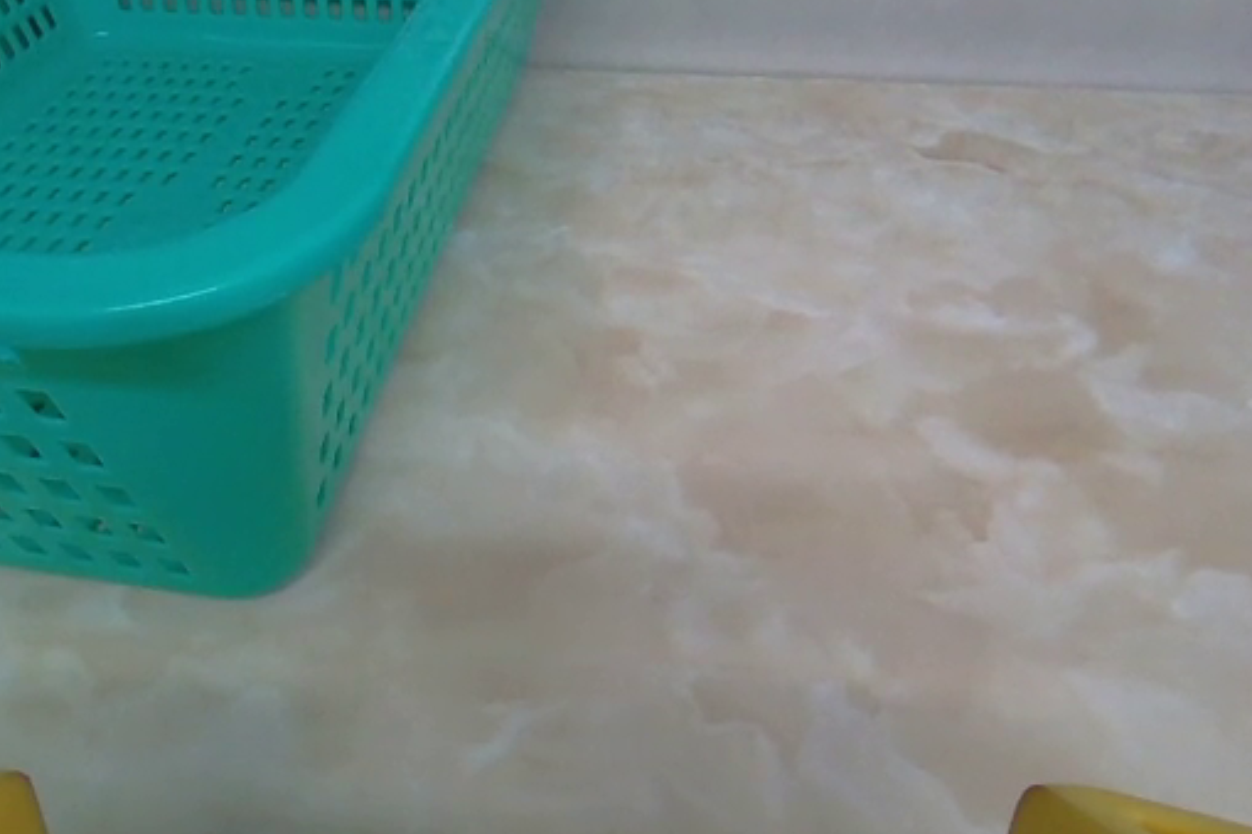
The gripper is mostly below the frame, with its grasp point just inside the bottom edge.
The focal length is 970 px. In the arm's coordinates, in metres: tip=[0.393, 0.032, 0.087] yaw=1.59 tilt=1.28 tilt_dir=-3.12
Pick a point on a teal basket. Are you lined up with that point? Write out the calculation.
Teal basket: at (43, 456)
Where the gripper would land if it went straight down: below the picture
Error right in the picture ≈ -0.078 m
Error up in the picture ≈ 0.071 m
Picture right, in the arm's axes = (cos(yaw), sin(yaw)) = (cos(1.59), sin(1.59)) = (-0.019, 1.000)
Picture up, in the arm's axes = (-sin(yaw), cos(yaw)) = (-1.000, -0.019)
Move = error right × picture right + error up × picture up = -0.078 × (-0.019, 1.000) + 0.071 × (-1.000, -0.019) = (-0.070, -0.079) m
Goal = tip + move = (0.393, 0.032) + (-0.070, -0.079) = (0.323, -0.047) m
Distance to move = √((-0.070)² + (-0.079)²) = 0.106 m
Lined up (within 0.02 m)? 0.106 ≥ 0.02, so no
